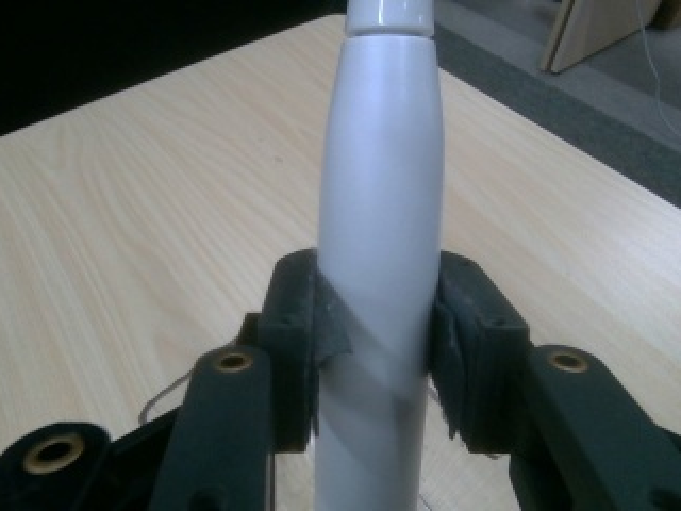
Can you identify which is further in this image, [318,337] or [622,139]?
[622,139]

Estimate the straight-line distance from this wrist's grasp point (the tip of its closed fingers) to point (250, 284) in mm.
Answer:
210

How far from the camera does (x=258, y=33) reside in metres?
0.582

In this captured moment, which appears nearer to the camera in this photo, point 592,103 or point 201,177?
point 201,177

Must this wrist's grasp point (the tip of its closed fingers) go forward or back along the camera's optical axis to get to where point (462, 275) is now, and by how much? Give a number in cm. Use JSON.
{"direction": "back", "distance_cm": 1.9}

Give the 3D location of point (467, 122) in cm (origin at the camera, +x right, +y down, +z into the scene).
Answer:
(11.4, -12.0, 42.0)

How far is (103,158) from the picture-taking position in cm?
39.1

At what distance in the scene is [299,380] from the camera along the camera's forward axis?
7.4cm

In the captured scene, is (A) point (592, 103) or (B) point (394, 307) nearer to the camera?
(B) point (394, 307)

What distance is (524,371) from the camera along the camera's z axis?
0.235 feet

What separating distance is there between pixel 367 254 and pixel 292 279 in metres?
0.015

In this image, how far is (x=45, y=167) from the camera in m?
0.385

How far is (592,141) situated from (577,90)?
0.922 feet

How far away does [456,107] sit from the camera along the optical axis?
1.427ft

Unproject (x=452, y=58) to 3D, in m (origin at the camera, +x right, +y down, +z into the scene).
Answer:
(0.436, -0.770, 1.813)

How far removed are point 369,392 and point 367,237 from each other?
3.1cm

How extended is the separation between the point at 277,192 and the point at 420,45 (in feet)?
0.947

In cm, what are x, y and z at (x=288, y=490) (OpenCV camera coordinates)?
(-2.7, 12.0, 23.4)

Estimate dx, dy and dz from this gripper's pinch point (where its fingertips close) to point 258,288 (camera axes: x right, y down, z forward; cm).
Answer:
(-6.1, 1.4, 19.7)

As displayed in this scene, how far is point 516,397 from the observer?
0.248ft

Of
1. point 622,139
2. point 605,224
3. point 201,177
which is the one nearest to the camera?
point 605,224

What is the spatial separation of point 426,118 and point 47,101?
0.531 meters

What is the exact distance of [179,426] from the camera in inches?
2.22

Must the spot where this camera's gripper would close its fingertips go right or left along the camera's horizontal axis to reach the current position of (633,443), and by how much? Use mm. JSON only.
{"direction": "right", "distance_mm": 28}

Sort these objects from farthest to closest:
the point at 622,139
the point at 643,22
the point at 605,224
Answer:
the point at 643,22, the point at 622,139, the point at 605,224

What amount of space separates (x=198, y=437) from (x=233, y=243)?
11.30 inches

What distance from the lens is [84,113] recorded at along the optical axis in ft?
1.416
